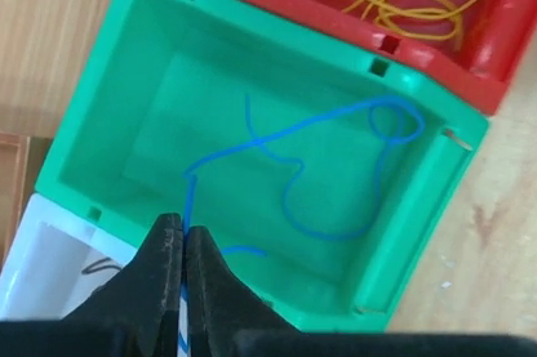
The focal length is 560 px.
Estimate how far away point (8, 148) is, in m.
0.36
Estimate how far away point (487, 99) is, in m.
0.25
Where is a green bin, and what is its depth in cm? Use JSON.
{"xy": [405, 222], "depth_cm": 25.7}
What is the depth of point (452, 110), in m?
0.24
